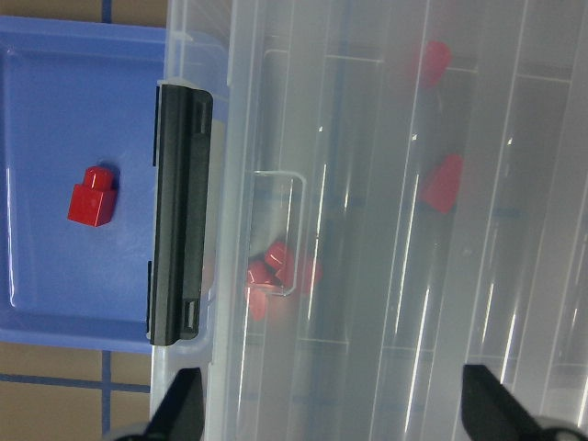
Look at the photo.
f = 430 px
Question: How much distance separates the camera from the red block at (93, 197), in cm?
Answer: 43 cm

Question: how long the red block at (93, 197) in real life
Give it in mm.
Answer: 60 mm

